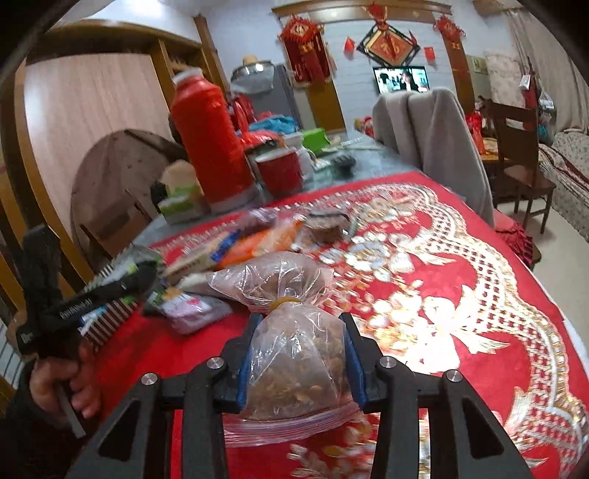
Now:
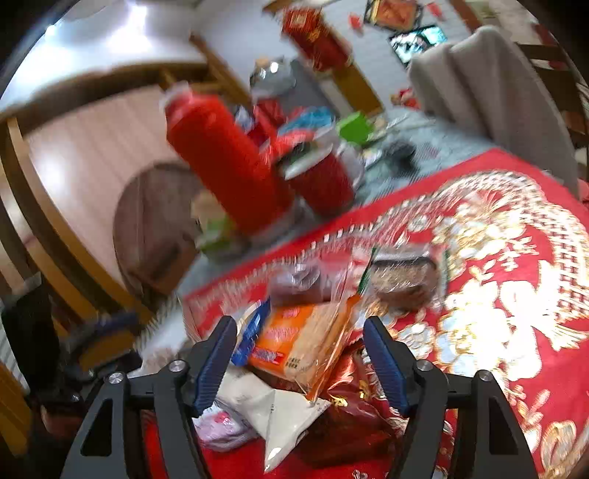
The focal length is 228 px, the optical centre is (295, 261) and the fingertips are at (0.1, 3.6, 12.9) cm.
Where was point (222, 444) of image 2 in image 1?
[192, 322]
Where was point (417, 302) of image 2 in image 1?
[334, 237]
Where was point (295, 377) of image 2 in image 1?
[258, 257]
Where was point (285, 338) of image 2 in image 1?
[249, 245]
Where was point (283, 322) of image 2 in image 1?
[247, 240]
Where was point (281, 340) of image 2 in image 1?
[246, 247]
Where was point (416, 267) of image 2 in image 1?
[336, 217]
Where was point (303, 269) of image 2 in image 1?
[266, 211]
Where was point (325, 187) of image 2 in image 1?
[282, 175]
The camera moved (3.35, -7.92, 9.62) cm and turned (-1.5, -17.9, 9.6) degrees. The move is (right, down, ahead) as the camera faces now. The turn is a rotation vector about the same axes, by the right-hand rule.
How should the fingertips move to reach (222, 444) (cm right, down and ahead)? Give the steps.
Match in image 1: (192, 322)
Lens distortion: too large to triangulate
Depth by eye ≈ 13.2 cm
Right of the camera ≈ -5.9 cm
Down from the camera ≈ 14.7 cm
From the fingertips = (right, down, depth) - fingertips = (-5.9, 14.7, 13.2) - (0.1, 3.6, 12.9) = (-6.0, 11.1, 0.3) cm
Is that point where the fingertips would close? no
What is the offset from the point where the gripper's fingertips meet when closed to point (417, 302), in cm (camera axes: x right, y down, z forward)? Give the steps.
Match in image 1: (334, 237)
Lens distortion: too large to triangulate
Depth by eye ≈ 14.7 cm
Right of the camera ≈ 8.8 cm
Down from the camera ≈ 3.0 cm
From the fingertips = (right, down, depth) - fingertips = (8.8, 3.0, 14.7) - (0.1, 3.6, 12.9) = (8.7, -0.6, 1.8) cm
Is that point where the fingertips would close? no
